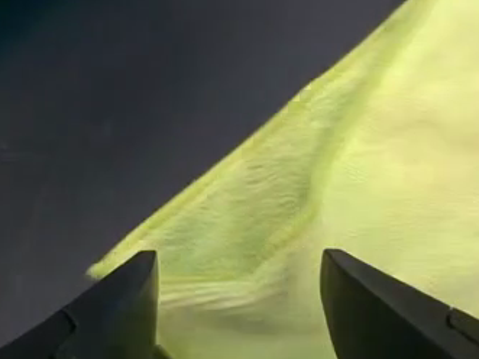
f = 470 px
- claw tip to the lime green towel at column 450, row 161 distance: 11.1 centimeters.
